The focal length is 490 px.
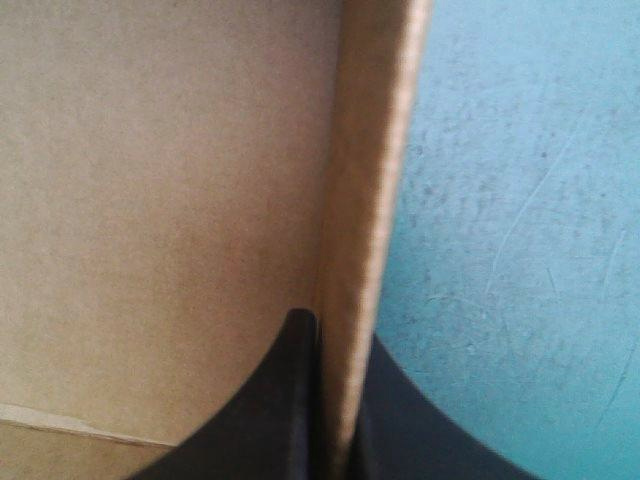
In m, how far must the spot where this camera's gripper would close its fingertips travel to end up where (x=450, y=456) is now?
0.060

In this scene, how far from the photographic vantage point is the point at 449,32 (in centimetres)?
21.4

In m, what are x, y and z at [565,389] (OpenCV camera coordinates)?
(0.110, 0.077, 0.222)

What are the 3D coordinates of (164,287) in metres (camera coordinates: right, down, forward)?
(-0.056, 0.026, 0.181)

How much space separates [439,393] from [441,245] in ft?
0.222

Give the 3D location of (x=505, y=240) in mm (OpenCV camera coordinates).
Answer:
(82, 11, 219)

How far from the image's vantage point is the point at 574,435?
0.733 feet

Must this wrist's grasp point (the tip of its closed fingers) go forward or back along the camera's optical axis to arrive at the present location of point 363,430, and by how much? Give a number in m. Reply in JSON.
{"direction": "back", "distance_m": 0.051}

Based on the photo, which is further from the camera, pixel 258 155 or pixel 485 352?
pixel 485 352

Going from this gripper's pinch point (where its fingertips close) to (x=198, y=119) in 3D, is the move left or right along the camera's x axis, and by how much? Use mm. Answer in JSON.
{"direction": "left", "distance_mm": 42}

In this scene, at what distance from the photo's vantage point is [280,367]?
9.1 cm

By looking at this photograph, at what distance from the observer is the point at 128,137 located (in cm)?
17.0

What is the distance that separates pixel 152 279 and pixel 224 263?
2.7 centimetres

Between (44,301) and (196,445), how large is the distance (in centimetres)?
14.4

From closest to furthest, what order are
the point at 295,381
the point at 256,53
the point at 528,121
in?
the point at 295,381 → the point at 256,53 → the point at 528,121

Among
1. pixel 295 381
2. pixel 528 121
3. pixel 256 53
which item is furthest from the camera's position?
pixel 528 121

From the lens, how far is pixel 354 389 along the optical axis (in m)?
0.082

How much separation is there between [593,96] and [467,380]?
0.135 metres

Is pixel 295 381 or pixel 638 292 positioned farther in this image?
pixel 638 292

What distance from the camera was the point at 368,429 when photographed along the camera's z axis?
0.235 ft

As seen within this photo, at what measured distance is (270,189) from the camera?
6.76 inches

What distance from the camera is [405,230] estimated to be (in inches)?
8.71

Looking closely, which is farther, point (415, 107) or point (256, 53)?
point (415, 107)

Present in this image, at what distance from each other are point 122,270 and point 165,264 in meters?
0.016

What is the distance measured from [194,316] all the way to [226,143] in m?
0.065

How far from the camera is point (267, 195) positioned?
172 mm

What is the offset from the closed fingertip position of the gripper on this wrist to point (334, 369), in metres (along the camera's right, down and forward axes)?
(0.002, -0.004, -0.032)
